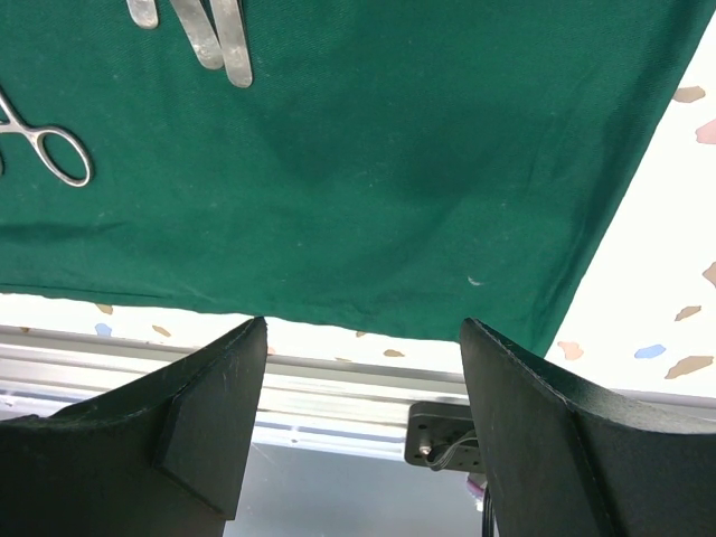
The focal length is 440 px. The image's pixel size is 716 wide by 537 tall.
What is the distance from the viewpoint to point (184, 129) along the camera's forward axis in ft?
0.604

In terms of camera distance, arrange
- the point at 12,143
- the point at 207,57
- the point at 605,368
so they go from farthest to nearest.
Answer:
1. the point at 605,368
2. the point at 12,143
3. the point at 207,57

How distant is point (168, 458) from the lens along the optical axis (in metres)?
0.075

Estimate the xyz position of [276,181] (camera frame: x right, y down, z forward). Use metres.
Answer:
(-0.040, -0.041, 0.194)

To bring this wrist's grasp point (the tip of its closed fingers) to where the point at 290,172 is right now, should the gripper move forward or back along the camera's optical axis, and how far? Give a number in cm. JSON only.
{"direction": "forward", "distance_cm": 4.1}

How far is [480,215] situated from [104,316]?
0.241 m

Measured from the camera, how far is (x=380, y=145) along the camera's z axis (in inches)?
7.01

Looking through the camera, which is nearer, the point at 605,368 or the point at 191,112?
the point at 191,112

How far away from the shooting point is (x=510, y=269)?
0.204 metres

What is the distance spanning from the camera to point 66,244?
9.12 inches

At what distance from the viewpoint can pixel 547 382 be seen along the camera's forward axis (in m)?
0.090

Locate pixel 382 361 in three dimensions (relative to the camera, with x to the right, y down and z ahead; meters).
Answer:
(0.009, 0.054, 0.274)

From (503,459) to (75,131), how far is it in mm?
212

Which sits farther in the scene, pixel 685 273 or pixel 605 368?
pixel 605 368

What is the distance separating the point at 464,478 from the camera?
1.151 ft

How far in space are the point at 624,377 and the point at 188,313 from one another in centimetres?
26.2

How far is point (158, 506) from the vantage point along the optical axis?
72 millimetres

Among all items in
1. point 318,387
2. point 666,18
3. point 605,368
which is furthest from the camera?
point 318,387

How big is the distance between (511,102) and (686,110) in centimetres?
6.3

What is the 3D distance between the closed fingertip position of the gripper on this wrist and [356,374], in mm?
143

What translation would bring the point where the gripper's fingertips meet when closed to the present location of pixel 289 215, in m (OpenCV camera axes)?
(-0.035, -0.046, 0.055)

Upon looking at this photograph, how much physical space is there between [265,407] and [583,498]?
0.937 feet

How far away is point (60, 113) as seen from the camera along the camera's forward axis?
18.7cm

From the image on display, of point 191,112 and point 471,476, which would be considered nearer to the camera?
point 191,112

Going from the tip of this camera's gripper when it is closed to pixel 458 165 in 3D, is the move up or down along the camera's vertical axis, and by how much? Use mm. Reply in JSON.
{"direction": "up", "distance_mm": 63}

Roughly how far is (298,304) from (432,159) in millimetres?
111

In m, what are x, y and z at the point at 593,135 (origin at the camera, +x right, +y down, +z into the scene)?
(0.084, -0.052, 0.162)
